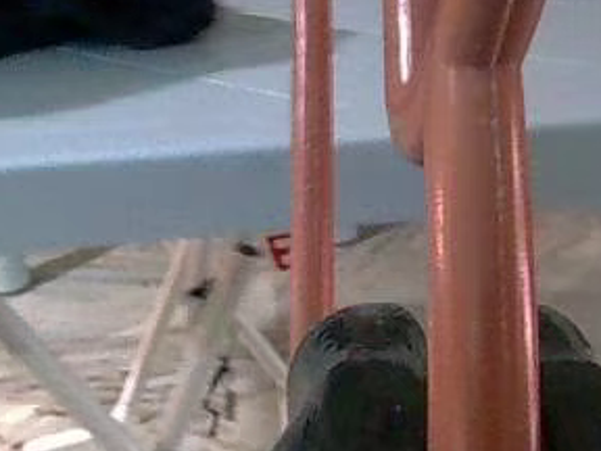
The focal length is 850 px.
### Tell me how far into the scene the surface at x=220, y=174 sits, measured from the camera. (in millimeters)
363 millimeters

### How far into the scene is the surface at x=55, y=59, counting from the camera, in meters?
0.462 meters

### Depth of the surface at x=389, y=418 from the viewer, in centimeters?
6.6 centimeters

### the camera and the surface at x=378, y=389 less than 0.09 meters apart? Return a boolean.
true

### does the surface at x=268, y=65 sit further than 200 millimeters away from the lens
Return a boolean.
true

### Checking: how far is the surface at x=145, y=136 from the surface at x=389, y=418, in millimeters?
307 millimeters

